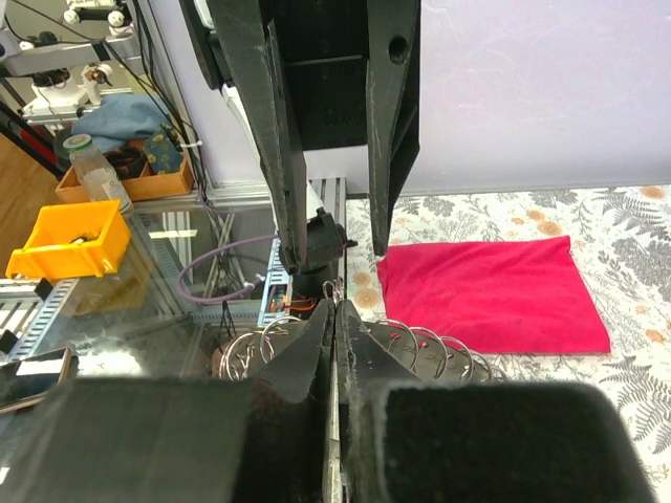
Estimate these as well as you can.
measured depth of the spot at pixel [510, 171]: 84.8 centimetres.
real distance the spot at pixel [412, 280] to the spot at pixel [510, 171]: 39.2 centimetres.
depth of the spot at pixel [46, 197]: 214.1 centimetres.
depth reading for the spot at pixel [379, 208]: 16.5 centimetres.
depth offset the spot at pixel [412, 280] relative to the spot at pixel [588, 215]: -10.7 centimetres.
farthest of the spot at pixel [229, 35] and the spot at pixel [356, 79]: The spot at pixel [356, 79].
